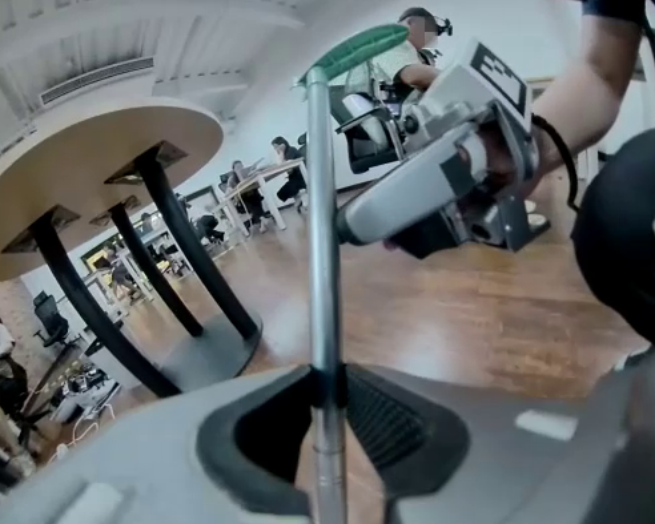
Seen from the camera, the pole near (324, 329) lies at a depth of 109 mm.
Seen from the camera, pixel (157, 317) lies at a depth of 1344 mm.
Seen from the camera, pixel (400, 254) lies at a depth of 886 mm.
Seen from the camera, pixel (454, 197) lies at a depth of 99 mm.
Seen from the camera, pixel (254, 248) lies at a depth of 2093 mm.
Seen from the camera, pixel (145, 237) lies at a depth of 2084 mm.
